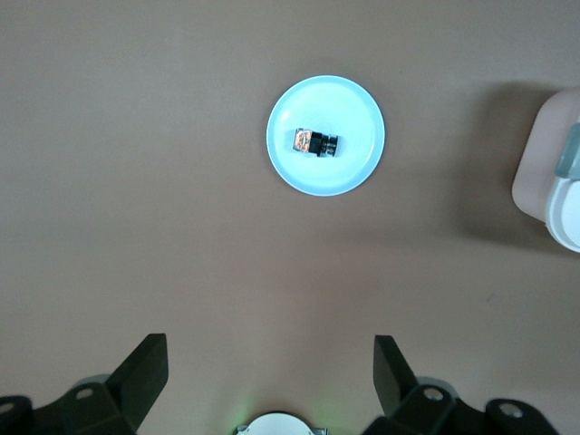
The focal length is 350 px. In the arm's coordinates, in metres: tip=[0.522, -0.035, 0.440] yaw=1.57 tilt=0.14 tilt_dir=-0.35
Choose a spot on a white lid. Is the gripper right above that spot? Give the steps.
White lid: at (563, 210)
Going straight down, the gripper lands at: (299, 200)
Offset right in the image ≈ 0.331 m
Offset up in the image ≈ 0.009 m, ignoring height (the point only appears below the landing spot because of the viewpoint)
Image right, in the arm's axes = (cos(yaw), sin(yaw)) = (cos(1.57), sin(1.57)) = (0.001, 1.000)
Image up, in the arm's axes = (-sin(yaw), cos(yaw)) = (-1.000, 0.001)
Move = offset right × image right + offset up × image up = 0.331 × (0.001, 1.000) + 0.009 × (-1.000, 0.001) = (-0.009, 0.331) m
Target = tip + move = (0.522, -0.035) + (-0.009, 0.331) = (0.513, 0.296) m
Distance to move = √((-0.009)² + 0.331²) = 0.331 m
Lined up (within 0.02 m)? 0.331 ≥ 0.02, so no
